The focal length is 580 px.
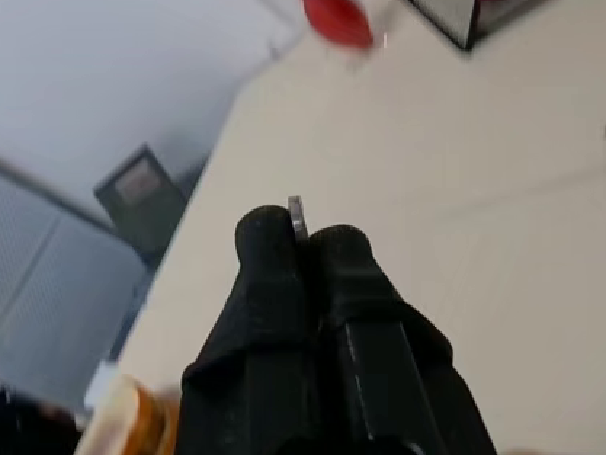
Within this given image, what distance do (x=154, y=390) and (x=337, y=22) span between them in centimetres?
40.5

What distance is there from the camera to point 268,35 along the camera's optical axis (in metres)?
0.806

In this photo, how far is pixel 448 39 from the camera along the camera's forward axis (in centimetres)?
41.9

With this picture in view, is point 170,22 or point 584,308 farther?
point 170,22

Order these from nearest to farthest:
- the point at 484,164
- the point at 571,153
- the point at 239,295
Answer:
the point at 239,295 < the point at 571,153 < the point at 484,164

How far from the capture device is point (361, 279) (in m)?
0.080

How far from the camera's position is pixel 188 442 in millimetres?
62

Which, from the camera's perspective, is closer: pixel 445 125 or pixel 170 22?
pixel 445 125

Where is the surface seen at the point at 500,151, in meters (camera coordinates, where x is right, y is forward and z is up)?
(0.116, 0.350, 0.045)

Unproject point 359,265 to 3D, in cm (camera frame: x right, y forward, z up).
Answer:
(0.8, 8.6, -0.5)

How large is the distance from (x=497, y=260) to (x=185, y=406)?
26.8 cm

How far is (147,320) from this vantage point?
690mm

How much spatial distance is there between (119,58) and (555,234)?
32.68 inches

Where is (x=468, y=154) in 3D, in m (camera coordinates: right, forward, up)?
(0.104, 0.372, 0.047)

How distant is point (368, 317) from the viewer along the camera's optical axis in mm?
71

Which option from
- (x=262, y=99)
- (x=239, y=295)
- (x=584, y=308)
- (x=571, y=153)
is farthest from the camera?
(x=262, y=99)

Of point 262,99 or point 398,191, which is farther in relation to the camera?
point 262,99

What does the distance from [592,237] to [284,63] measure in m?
0.599

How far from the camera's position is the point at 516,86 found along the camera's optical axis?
372 millimetres

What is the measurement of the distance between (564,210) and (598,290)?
0.050 m

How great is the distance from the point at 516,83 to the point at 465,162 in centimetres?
6.0

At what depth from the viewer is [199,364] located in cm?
6.8

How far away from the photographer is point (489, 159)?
14.00 inches
